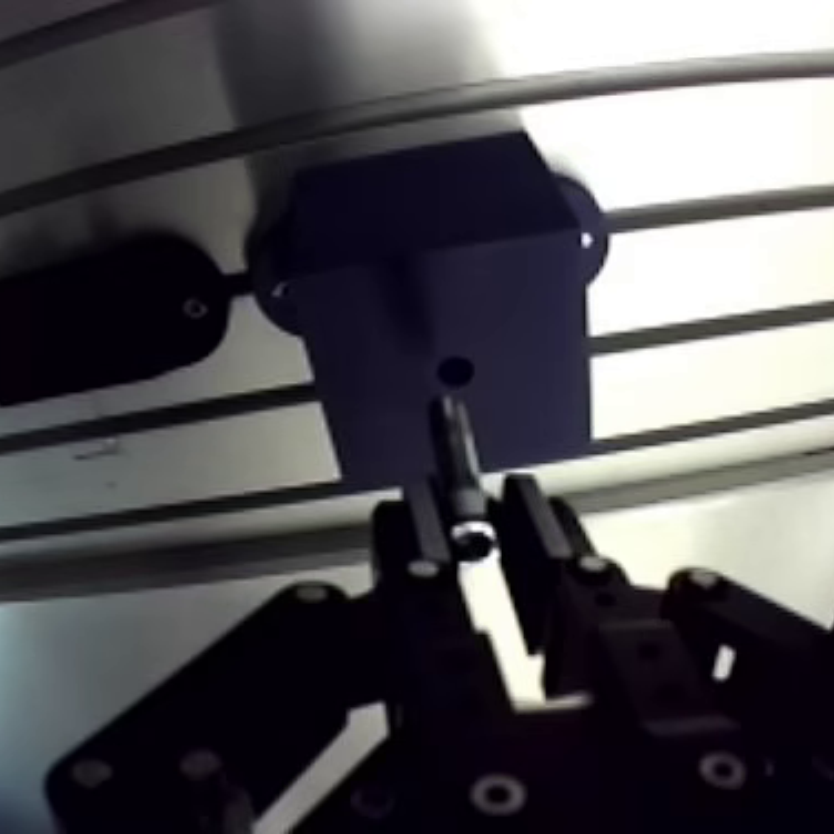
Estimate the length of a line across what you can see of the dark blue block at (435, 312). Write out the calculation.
Real size: about 7.6 cm
Endpoints: (296, 336), (587, 288)
Size in pixels = sqrt((587 - 296)^2 + (336 - 288)^2) = 295 px
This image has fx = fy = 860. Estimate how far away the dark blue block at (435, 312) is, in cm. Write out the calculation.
Depth = focal length * real size / size in pixels = 860 * 7.6 / 295 = 22.2 cm
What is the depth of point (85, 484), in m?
0.350
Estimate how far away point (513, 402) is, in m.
0.230
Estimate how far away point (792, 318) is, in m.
0.293
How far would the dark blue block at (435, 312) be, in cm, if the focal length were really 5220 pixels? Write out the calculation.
Depth = focal length * real size / size in pixels = 5220 * 7.6 / 295 = 134.5 cm
